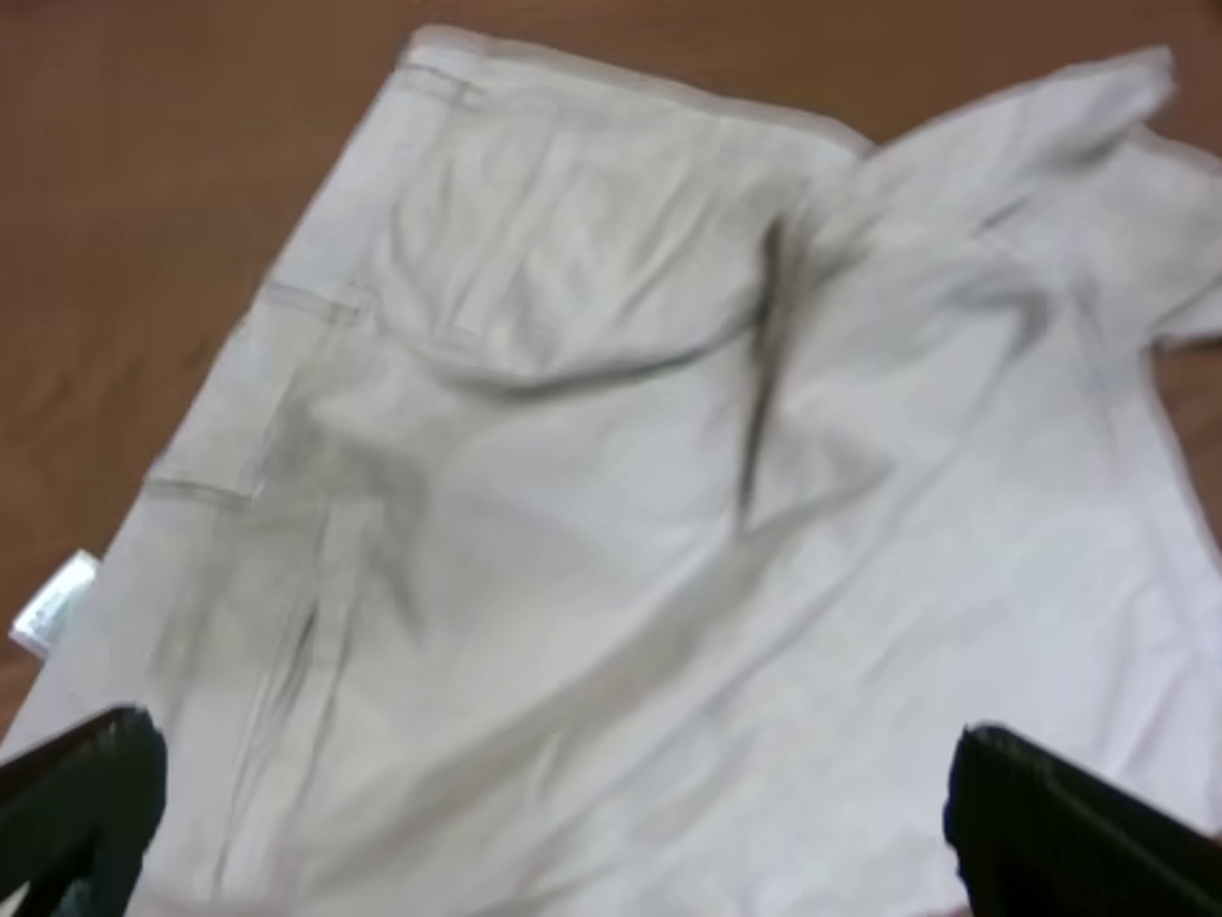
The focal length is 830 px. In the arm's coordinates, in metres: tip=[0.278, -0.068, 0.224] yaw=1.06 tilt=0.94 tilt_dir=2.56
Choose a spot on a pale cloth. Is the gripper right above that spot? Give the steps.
Pale cloth: at (548, 676)
Spot straight below the gripper: (500, 844)
Gap right in the picture ≈ 0.016 m
Gap up in the picture ≈ 0.062 m
Picture right, in the arm's axes = (cos(yaw), sin(yaw)) = (cos(1.06), sin(1.06)) = (0.489, 0.872)
Picture up, in the arm's axes = (-sin(yaw), cos(yaw)) = (-0.872, 0.489)
Move = gap right × picture right + gap up × picture up = 0.016 × (0.489, 0.872) + 0.062 × (-0.872, 0.489) = (-0.046, 0.044) m
New position = tip + move = (0.278, -0.068) + (-0.046, 0.044) = (0.232, -0.024) m
Length of the move = √((-0.046)² + 0.044²) = 0.064 m
Lined up (within 0.02 m)? 0.064 ≥ 0.02, so no
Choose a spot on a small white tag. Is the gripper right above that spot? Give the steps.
Small white tag: at (44, 615)
Spot straight below the gripper: (500, 844)
Gap right in the picture ≈ -0.181 m
Gap up in the picture ≈ 0.080 m
Picture right, in the arm's axes = (cos(yaw), sin(yaw)) = (cos(1.06), sin(1.06)) = (0.489, 0.872)
Picture up, in the arm's axes = (-sin(yaw), cos(yaw)) = (-0.872, 0.489)
Move = gap right × picture right + gap up × picture up = -0.181 × (0.489, 0.872) + 0.080 × (-0.872, 0.489) = (-0.158, -0.119) m
New position = tip + move = (0.278, -0.068) + (-0.158, -0.119) = (0.120, -0.187) m
Length of the move = √((-0.158)² + (-0.119)²) = 0.198 m
Lined up (within 0.02 m)? 0.198 ≥ 0.02, so no
